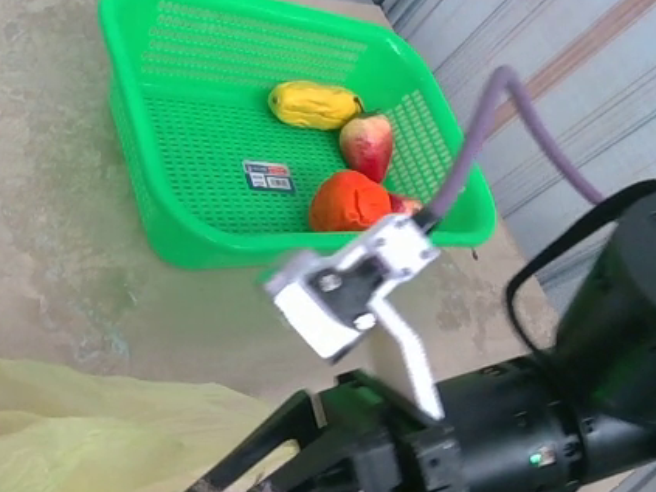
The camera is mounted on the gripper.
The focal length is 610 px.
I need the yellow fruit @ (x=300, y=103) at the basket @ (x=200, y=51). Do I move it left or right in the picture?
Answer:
Left.
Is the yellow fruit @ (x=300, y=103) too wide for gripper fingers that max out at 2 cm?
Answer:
Yes.
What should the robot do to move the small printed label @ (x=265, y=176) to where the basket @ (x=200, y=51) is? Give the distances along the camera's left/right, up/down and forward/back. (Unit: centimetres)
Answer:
Left: 6.2 cm / up: 10.9 cm / back: 3.3 cm.
